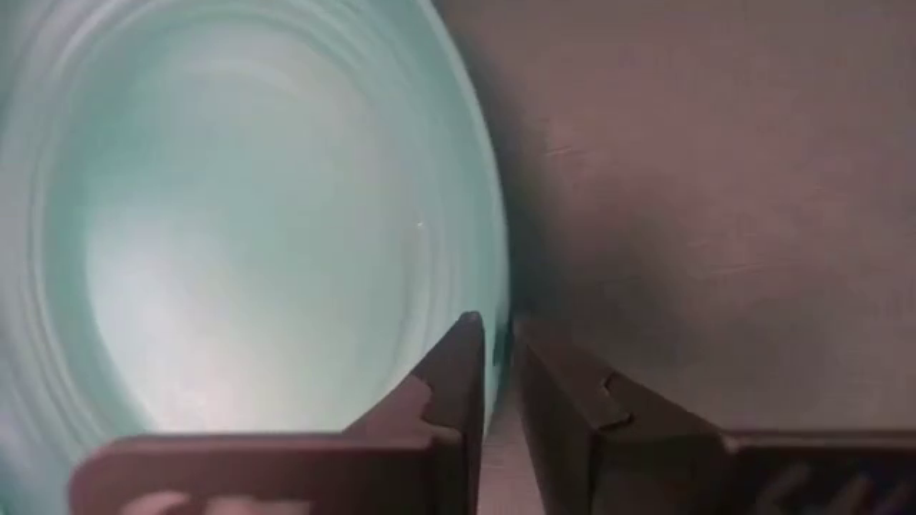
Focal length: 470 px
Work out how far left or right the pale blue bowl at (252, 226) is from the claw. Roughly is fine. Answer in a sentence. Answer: In the left-right direction, the pale blue bowl at (252, 226) is displaced from the claw by 8 cm to the left.
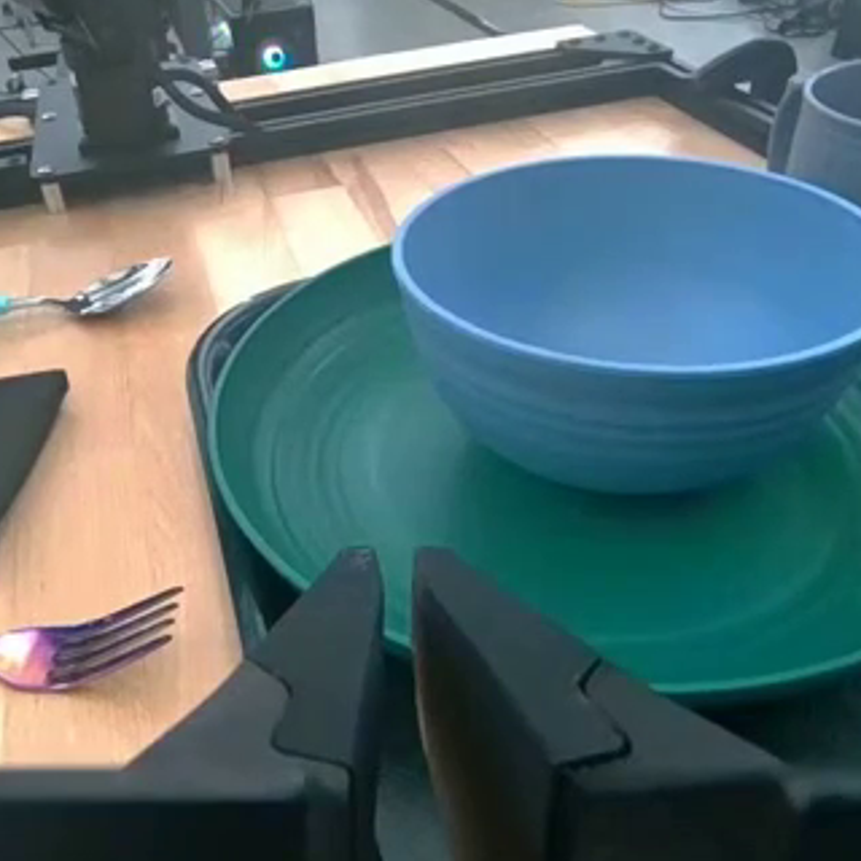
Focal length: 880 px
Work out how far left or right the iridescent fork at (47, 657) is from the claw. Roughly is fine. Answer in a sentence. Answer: In the left-right direction, the iridescent fork at (47, 657) is displaced from the claw by 9 cm to the left.
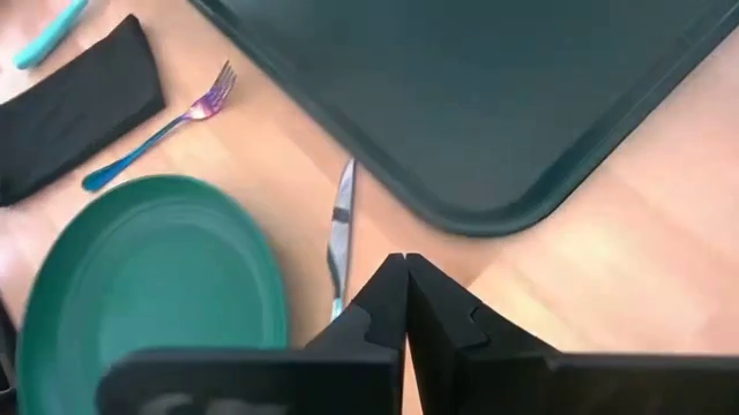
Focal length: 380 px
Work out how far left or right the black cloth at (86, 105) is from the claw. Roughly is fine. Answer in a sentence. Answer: In the left-right direction, the black cloth at (86, 105) is displaced from the claw by 30 cm to the left.
